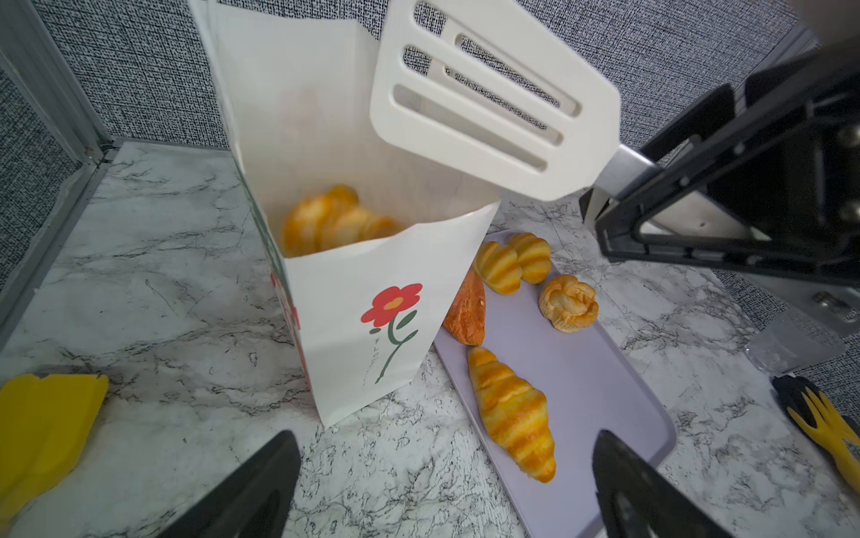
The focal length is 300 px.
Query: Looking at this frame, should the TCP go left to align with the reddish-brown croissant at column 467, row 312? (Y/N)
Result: N.
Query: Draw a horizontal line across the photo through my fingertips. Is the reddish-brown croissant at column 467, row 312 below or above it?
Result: Above.
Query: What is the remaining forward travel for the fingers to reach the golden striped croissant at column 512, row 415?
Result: 16.8 centimeters.
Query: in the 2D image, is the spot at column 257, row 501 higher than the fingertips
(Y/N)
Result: N.
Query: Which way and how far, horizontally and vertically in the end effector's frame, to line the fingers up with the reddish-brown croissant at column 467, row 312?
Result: 3.7 centimeters right, 13.1 centimeters down.
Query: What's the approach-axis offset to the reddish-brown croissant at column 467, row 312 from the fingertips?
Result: 27.4 centimeters.
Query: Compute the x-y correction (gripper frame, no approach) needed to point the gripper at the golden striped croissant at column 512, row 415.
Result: 7.9 centimeters right, 18.7 centimeters down.
